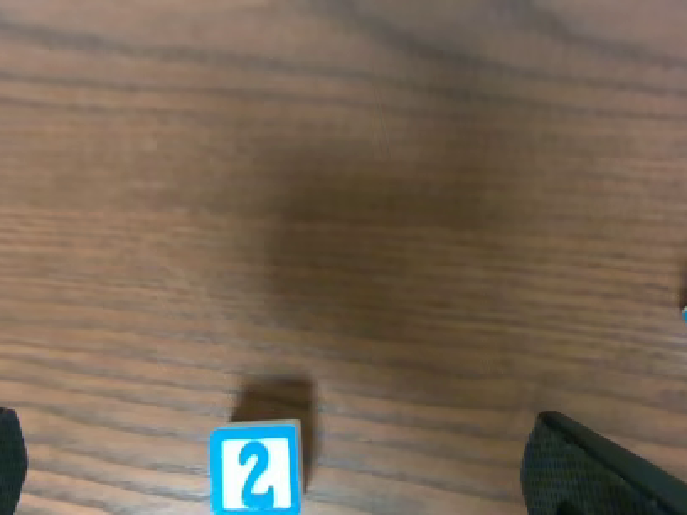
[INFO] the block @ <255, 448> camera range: 18.3 cm
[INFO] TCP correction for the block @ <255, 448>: 0.4 cm left, 6.9 cm down
